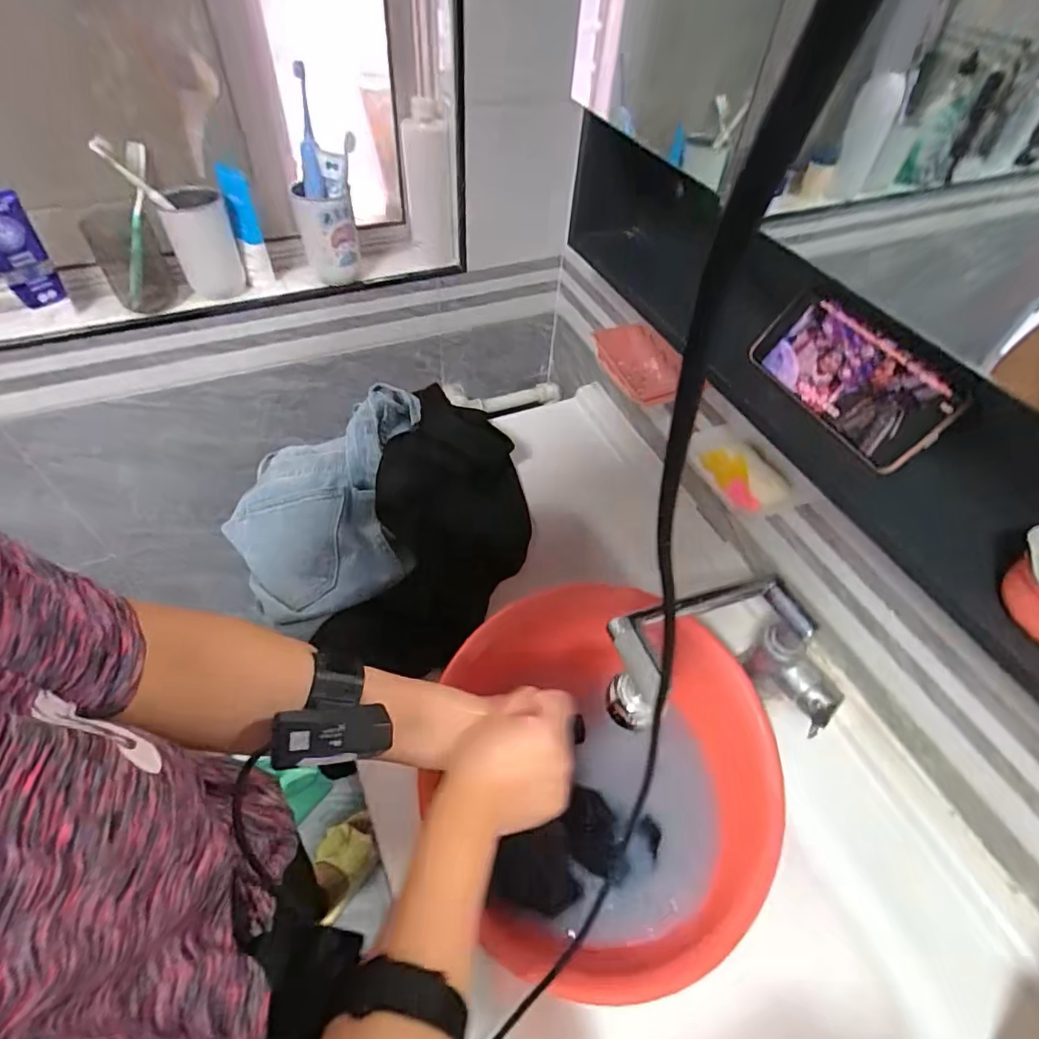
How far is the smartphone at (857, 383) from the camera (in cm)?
45.5
